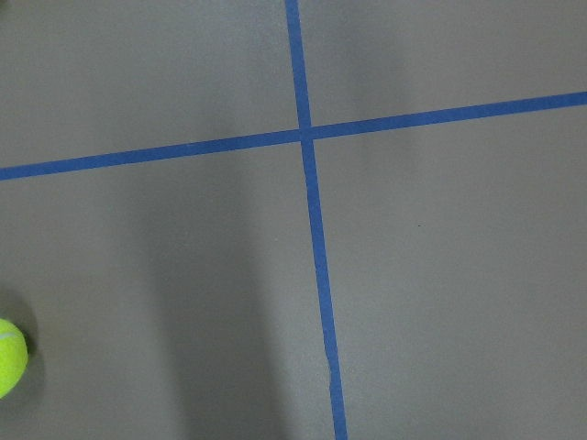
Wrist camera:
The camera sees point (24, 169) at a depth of 35.3 centimeters.
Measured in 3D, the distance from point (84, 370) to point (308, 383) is 19.0 centimeters.
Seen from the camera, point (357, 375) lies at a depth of 34.9 centimeters.
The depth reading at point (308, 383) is 35.1 centimeters.
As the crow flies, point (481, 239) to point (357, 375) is 14.9 centimeters.
